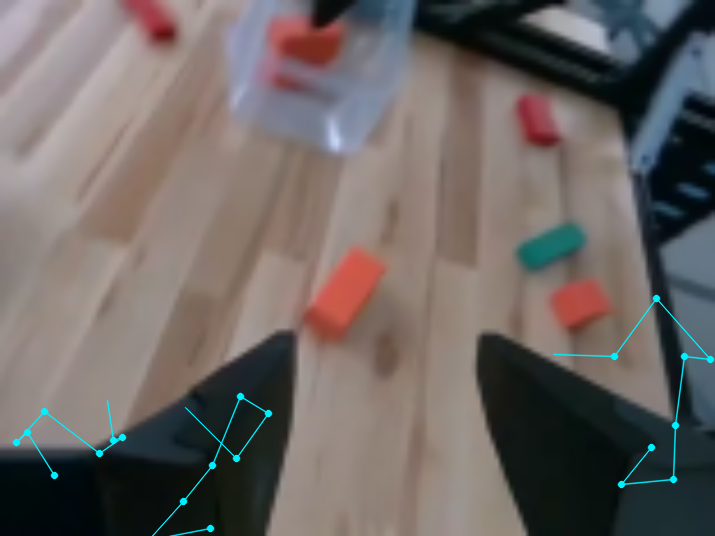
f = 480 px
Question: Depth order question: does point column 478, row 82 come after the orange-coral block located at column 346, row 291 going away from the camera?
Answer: yes

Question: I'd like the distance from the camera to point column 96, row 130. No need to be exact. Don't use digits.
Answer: thirty-seven centimetres

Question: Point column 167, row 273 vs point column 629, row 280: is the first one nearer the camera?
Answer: yes

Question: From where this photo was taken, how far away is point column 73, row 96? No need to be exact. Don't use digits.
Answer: thirty-eight centimetres

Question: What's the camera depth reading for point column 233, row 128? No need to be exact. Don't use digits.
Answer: forty-one centimetres

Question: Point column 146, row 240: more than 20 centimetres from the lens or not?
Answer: yes

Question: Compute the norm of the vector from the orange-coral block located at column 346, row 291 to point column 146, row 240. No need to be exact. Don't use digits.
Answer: fifteen centimetres

